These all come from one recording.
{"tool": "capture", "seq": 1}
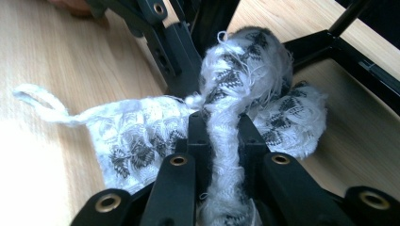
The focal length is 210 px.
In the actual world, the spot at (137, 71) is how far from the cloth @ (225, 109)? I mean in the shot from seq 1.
0.087 meters.
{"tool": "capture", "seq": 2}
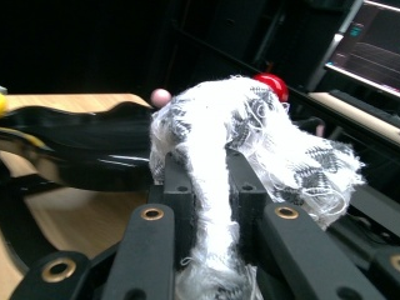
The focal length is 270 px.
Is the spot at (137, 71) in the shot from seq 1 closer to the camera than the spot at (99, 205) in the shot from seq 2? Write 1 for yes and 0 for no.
1
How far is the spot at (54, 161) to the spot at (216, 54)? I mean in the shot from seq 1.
0.089 meters.
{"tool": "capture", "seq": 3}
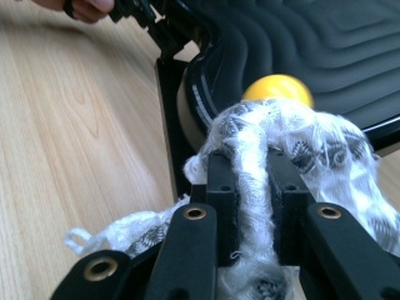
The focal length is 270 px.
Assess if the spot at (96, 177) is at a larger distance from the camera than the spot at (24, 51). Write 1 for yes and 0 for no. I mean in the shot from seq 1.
0
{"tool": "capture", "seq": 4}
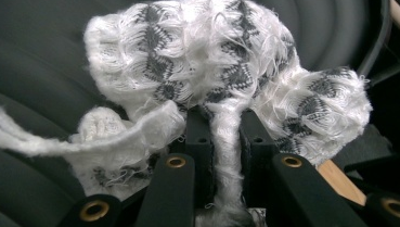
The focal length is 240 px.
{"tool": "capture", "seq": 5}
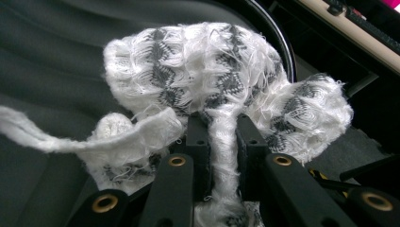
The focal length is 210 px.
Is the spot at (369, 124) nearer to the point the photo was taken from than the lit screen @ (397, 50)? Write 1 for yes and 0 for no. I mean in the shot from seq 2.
1
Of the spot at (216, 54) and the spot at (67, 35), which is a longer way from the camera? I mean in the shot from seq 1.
The spot at (67, 35).
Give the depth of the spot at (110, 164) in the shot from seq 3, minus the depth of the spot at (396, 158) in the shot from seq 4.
-0.819 meters.
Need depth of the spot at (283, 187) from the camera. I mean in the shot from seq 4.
0.064 meters.
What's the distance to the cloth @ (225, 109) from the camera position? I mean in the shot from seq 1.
0.083 meters.
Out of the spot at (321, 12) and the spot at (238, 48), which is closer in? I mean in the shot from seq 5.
The spot at (238, 48).
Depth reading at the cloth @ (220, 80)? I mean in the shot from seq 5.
0.092 meters.
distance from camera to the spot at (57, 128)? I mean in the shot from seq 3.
0.250 meters.
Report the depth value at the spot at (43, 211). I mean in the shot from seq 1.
0.084 meters.
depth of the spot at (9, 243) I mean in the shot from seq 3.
0.177 meters.
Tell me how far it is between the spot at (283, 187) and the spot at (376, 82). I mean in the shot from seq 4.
1.620 meters.
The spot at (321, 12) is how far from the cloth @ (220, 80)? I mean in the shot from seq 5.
1.009 meters.
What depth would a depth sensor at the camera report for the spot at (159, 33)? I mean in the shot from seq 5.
0.106 meters.
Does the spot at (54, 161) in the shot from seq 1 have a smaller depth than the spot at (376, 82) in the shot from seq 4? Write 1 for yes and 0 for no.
1
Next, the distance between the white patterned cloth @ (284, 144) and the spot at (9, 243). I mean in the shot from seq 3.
0.177 meters.
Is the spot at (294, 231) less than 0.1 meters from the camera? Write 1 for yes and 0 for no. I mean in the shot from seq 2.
1
